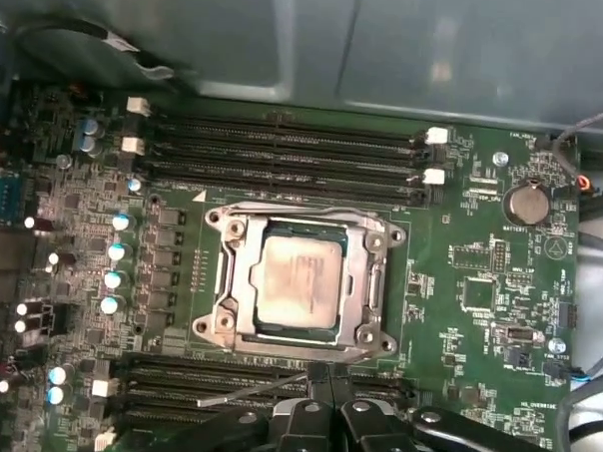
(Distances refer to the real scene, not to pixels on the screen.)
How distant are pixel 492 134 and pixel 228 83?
14.2cm

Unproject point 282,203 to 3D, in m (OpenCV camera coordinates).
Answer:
(-0.010, -0.012, 0.205)

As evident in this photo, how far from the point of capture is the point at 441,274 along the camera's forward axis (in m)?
0.203

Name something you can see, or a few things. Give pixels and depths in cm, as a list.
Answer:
- cpu cover [369,274]: 19.7 cm

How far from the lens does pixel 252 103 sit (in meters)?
0.210

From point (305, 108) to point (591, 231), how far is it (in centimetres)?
17.6

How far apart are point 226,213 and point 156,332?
0.070 meters

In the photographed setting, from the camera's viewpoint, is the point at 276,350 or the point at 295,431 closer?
the point at 295,431

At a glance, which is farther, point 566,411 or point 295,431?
point 566,411

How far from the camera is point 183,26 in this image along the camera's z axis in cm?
15.6

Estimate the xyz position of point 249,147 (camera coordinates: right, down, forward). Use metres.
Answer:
(-0.027, -0.041, 0.204)

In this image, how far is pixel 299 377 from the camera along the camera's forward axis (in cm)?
19.2

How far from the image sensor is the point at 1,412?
0.194m

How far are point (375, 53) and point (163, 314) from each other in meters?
0.153

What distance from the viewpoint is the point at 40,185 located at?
0.202 metres

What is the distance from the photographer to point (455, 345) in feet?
0.656

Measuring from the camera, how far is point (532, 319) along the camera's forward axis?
20.2cm
